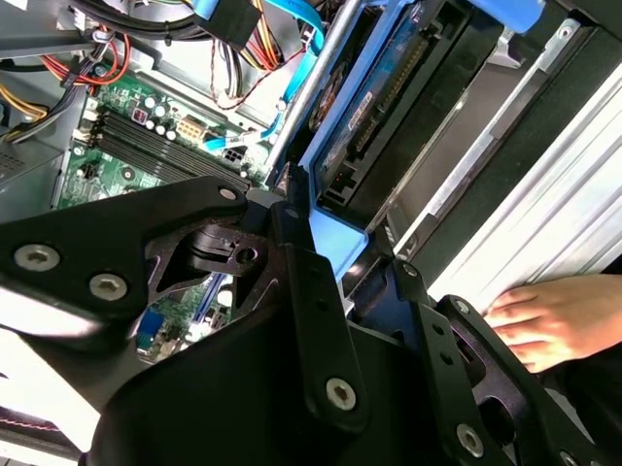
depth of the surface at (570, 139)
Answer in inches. 13.2 inches
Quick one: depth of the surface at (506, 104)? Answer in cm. 16.4 centimeters
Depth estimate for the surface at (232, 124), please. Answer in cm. 32.3 centimeters
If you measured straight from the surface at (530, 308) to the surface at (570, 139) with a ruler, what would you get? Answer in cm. 16.7 centimeters
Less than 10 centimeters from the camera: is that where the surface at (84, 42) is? no
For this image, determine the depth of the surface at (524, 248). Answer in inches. 15.3 inches
